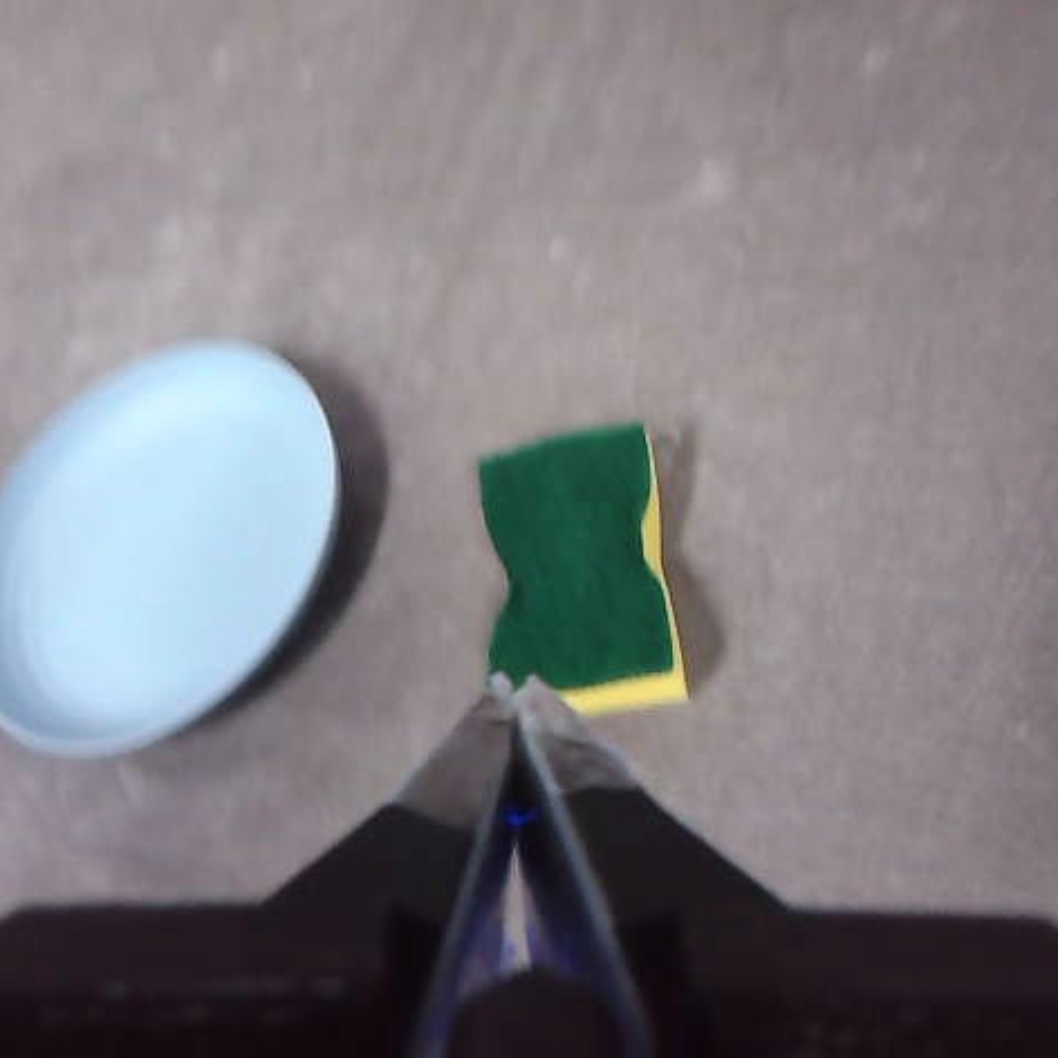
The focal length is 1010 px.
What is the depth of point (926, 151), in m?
0.416
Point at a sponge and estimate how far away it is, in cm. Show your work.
Location: (572, 498)
Endpoints: (554, 438), (594, 711)
Span in the image = sqrt((594 - 554)**2 + (711 - 438)**2) = 276 px
Physical span ~ 10.3 cm
Depth = focal length * physical span / span in the image = 1010 * 10.3 / 276 = 37.7 cm
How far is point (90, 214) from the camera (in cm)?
62.5
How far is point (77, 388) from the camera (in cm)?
55.8
